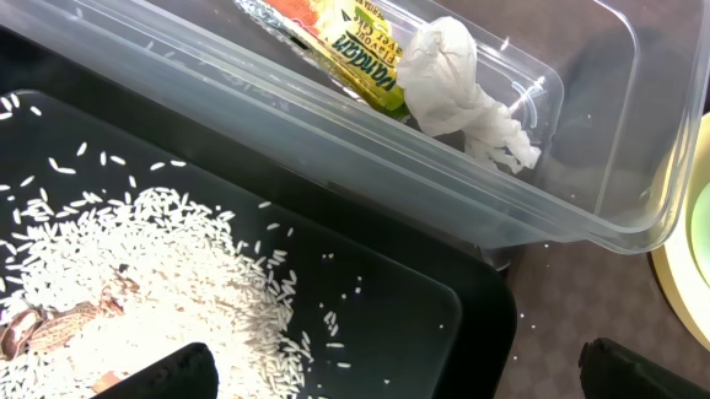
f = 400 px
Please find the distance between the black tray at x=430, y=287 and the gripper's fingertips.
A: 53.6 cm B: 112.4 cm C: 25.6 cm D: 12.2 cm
D
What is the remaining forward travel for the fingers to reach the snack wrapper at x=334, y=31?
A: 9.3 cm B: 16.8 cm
B
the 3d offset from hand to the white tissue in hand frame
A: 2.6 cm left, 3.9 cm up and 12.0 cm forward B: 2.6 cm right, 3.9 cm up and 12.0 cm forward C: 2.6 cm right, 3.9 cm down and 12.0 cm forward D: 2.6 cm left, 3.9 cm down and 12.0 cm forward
B
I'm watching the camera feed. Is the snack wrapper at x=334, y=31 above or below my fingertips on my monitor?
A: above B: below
A
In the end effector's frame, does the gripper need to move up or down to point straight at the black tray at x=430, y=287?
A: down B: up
A
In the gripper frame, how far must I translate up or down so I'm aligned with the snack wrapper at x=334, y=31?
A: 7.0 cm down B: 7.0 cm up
B
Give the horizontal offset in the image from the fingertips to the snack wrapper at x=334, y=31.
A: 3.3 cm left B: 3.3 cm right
A
